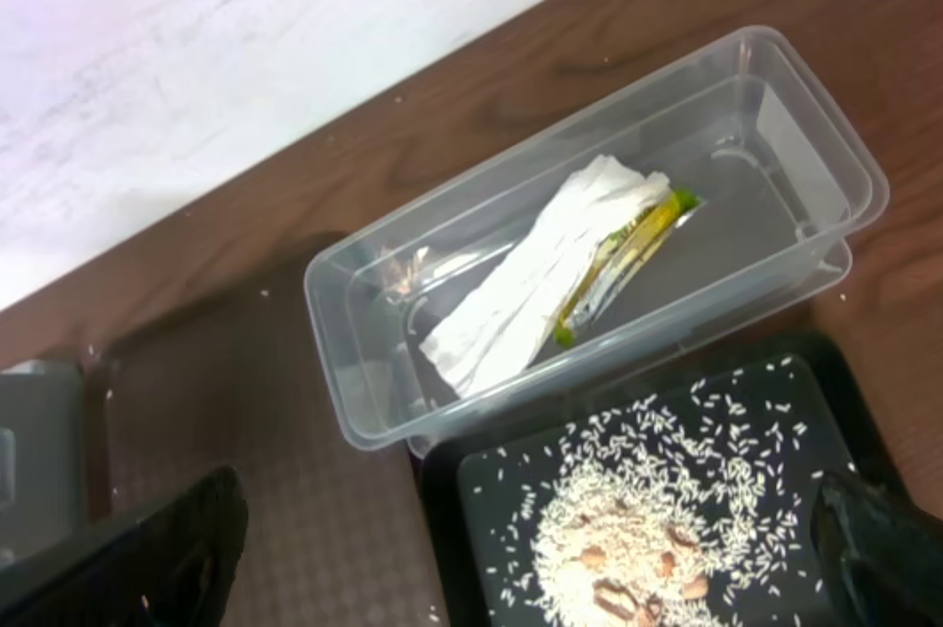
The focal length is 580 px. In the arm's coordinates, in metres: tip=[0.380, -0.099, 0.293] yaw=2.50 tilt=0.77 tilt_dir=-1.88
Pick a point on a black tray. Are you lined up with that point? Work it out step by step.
Black tray: pixel (812, 385)
Spot straight below the gripper: (663, 488)
Error right in the image ≈ 0.093 m
Error up in the image ≈ 0.062 m
Image right, in the arm's axes = (cos(yaw), sin(yaw)) = (cos(2.50), sin(2.50)) = (-0.801, 0.598)
Image up, in the arm's axes = (-sin(yaw), cos(yaw)) = (-0.598, -0.801)
Move = error right · image right + error up · image up = 0.093 · (-0.801, 0.598) + 0.062 · (-0.598, -0.801) = (-0.112, 0.006) m
Target = tip + move = (0.380, -0.099) + (-0.112, 0.006) = (0.268, -0.093) m
Length of the move = √((-0.112)² + 0.006²) = 0.112 m
Lined up (within 0.02 m)? 0.112 ≥ 0.02, so no
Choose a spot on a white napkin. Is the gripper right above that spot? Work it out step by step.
White napkin: pixel (481, 346)
Spot straight below the gripper: (663, 488)
Error right in the image ≈ -0.119 m
Error up in the image ≈ 0.094 m
Image right, in the arm's axes = (cos(yaw), sin(yaw)) = (cos(2.50), sin(2.50)) = (-0.801, 0.598)
Image up, in the arm's axes = (-sin(yaw), cos(yaw)) = (-0.598, -0.801)
Move = error right · image right + error up · image up = -0.119 · (-0.801, 0.598) + 0.094 · (-0.598, -0.801) = (0.039, -0.146) m
Target = tip + move = (0.380, -0.099) + (0.039, -0.146) = (0.419, -0.245) m
Length of the move = √(0.039² + (-0.146)²) = 0.151 m
Lined up (within 0.02 m)? 0.151 ≥ 0.02, so no
